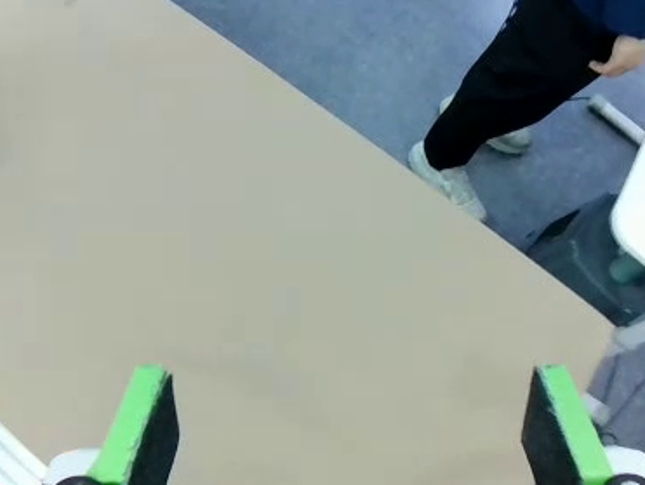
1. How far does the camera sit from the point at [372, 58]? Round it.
roughly 202 centimetres
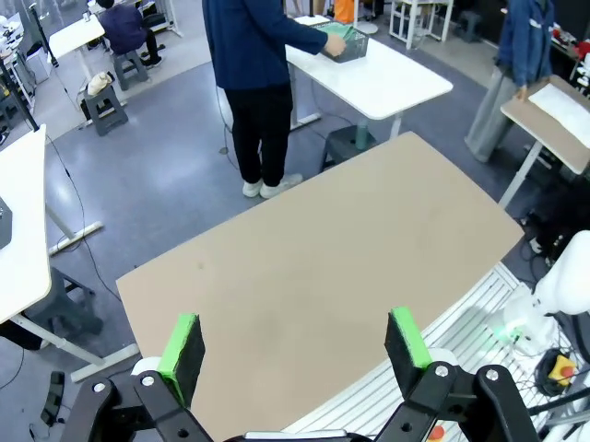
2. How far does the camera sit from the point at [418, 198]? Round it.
roughly 105 centimetres
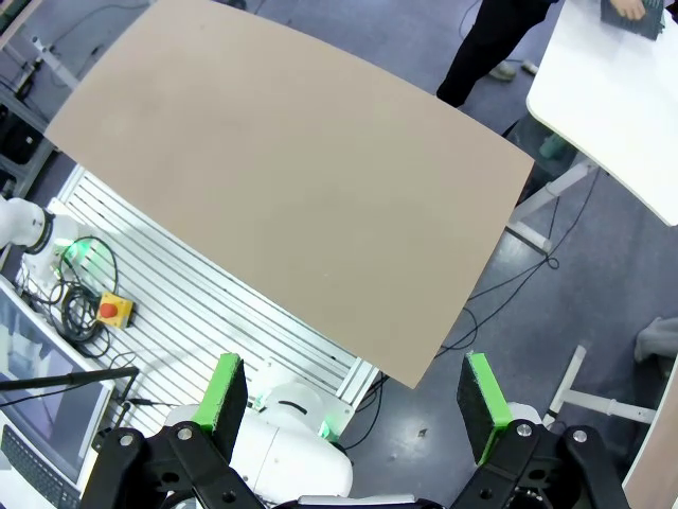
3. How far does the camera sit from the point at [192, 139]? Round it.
roughly 82 centimetres
